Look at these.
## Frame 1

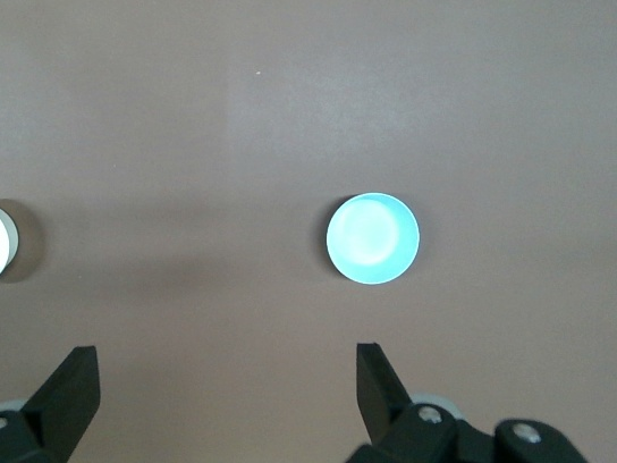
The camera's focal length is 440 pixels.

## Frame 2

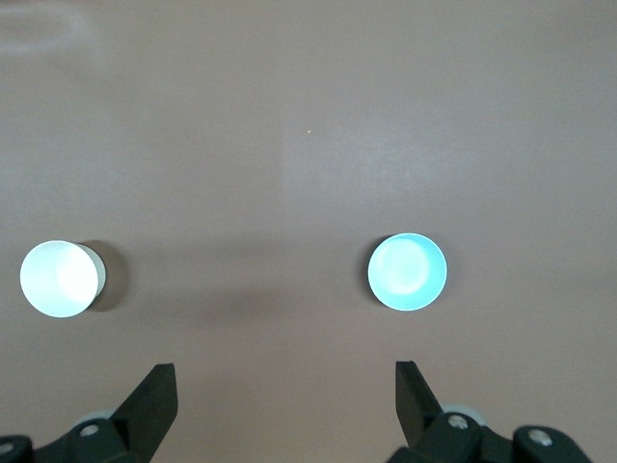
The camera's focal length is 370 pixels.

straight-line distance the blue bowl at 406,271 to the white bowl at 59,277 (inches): 21.5
